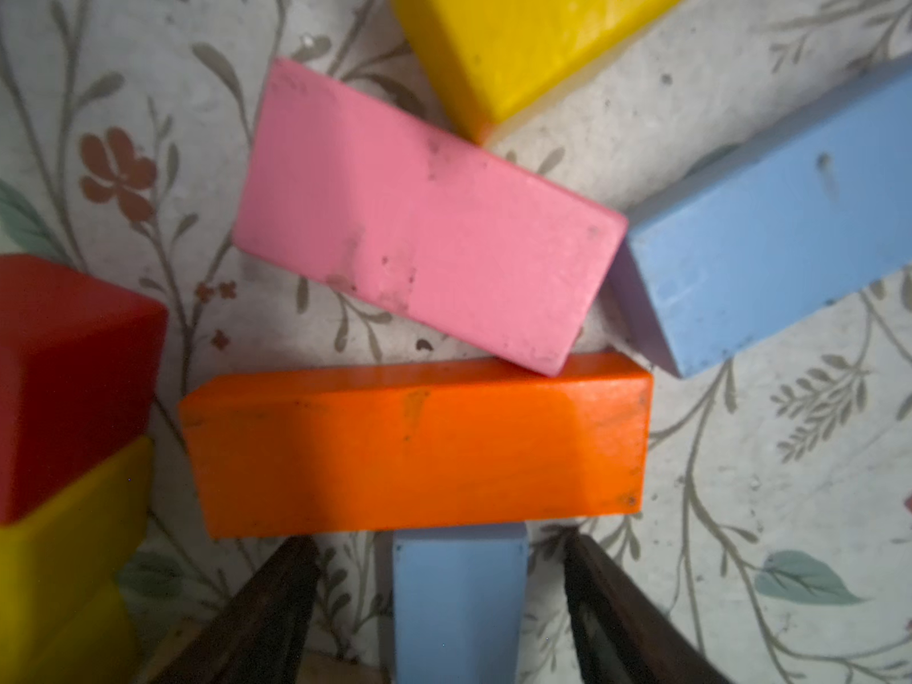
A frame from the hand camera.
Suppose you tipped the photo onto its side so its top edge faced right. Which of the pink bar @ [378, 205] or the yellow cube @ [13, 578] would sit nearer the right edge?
The pink bar
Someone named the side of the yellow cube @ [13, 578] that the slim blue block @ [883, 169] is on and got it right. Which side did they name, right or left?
Right
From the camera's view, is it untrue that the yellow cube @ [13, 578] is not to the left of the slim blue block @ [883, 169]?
Yes
